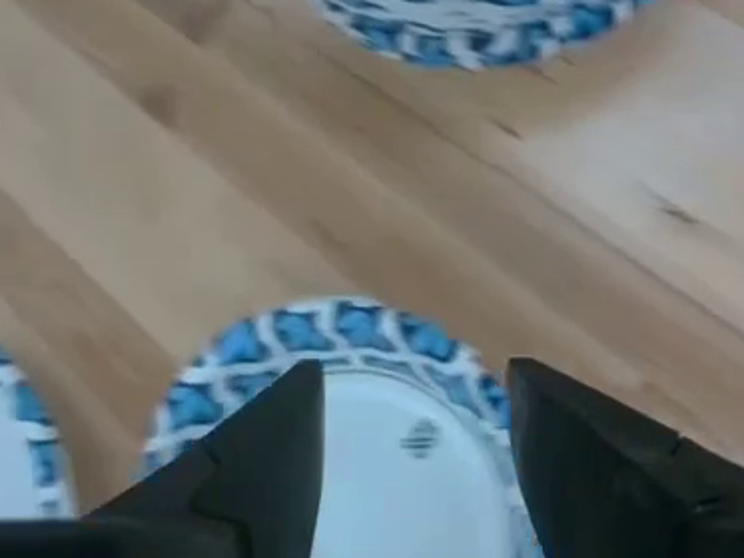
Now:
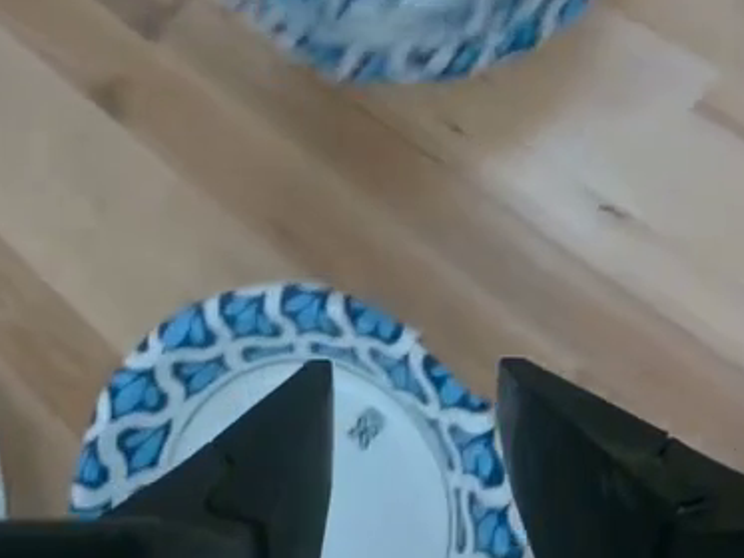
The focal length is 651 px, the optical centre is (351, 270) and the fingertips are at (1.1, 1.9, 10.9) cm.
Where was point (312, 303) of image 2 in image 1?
[365, 322]
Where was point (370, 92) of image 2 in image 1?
[420, 94]
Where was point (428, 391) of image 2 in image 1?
[483, 408]
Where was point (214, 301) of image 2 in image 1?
[266, 318]
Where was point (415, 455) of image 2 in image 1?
[472, 468]
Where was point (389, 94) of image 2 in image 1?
[440, 96]
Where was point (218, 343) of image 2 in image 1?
[272, 357]
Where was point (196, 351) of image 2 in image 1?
[250, 365]
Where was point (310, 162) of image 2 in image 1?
[359, 169]
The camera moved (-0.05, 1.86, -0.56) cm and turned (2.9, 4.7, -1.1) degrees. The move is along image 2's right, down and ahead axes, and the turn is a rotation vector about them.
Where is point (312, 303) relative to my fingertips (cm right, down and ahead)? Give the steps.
In image 1: (365, 322)
Lens distortion: small
Without the rotation = (365, 322) rotated by (-2.9, -4.7, 1.1) degrees = (310, 355)
Parallax in y = 355 - 303 = 52 px
Pixels from centre = 355 - 270 = 85 px
Depth = (focal length · move down - pixels from centre · move ahead) / parallax = (651 · 1.86 - 85 · (-0.56)) / 52 = (1210.86 - (-47.6)) / 52 = 1258.46 / 52 = 24.2 cm
Right of the camera = (x - centre x) · depth / focal length = (312 - 351) · 24.2 / 651 = -1.4 cm
Down from the camera = (y - centre y) · depth / focal length = (303 - 270) · 24.2 / 651 = 1.2 cm
Offset = (right, down, depth) - fingertips = (-1.4, 1.2, 24.2) - (1.1, 1.9, 10.9) = (-2.5, -0.7, 13.3) cm
Would closing now pinch that exact spot? no
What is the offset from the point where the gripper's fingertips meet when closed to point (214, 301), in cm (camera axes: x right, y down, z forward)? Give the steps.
In image 1: (266, 318)
Lens distortion: small
Without the rotation = (266, 318) rotated by (-2.9, -4.7, 1.1) degrees = (209, 350)
Parallax in y = 350 - 301 = 49 px
Pixels from centre = 350 - 270 = 80 px
Depth = (focal length · move down - pixels from centre · move ahead) / parallax = (651 · 1.86 - 80 · (-0.56)) / 49 = (1210.86 - (-44.8)) / 49 = 1255.66 / 49 = 25.6 cm
Right of the camera = (x - centre x) · depth / focal length = (214 - 351) · 25.6 / 651 = -5.4 cm
Down from the camera = (y - centre y) · depth / focal length = (301 - 270) · 25.6 / 651 = 1.2 cm
Offset = (right, down, depth) - fingertips = (-5.4, 1.2, 25.6) - (1.1, 1.9, 10.9) = (-6.5, -0.7, 14.7) cm
Would closing now pinch that exact spot? no
